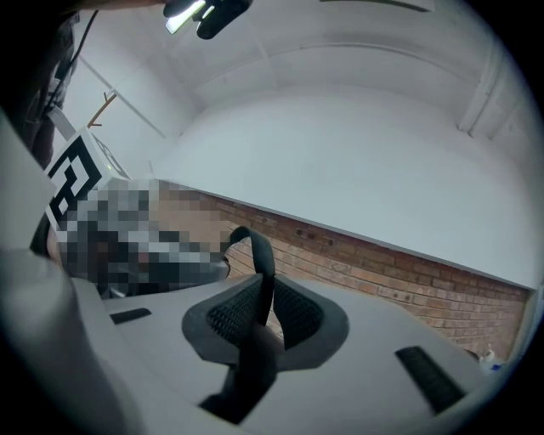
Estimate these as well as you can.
<question>What's the depth of pixel (257,206) in this frame (centimetres)? Tell me briefly.</question>
<answer>I'd estimate 81.1 cm.</answer>
<question>how much further back is pixel (259,121) compared to the strap near (260,254)
Answer in centimetres. Tell me briefly.</question>
<answer>About 99.2 cm.</answer>
<question>what is distance of pixel (190,166) to the camera
Answer in centimetres. Tell me briefly.</question>
<answer>It's 127.0 cm away.</answer>
<question>am i right that pixel (213,200) is further from camera than pixel (365,257)</question>
<answer>yes</answer>
<question>If I'm looking through this camera, how far away is pixel (201,194) (centimetres)? Tell me briefly.</question>
<answer>Somewhere near 121.3 cm.</answer>
<question>How far back from the lens is pixel (255,136) (centimetres)? Tell me briefly.</question>
<answer>Pixel (255,136) sits about 103.8 cm away.</answer>
<question>Kindly provide the distance between the strap near (260,254) and pixel (255,136). Answer in centimetres. Tell me briefly.</question>
<answer>About 117.8 cm.</answer>
<question>If you measured straight from pixel (257,206) to pixel (190,166) with a ruler, what would you get (centimetres)? Tell me briefly.</question>
<answer>Looks like 104.9 cm.</answer>
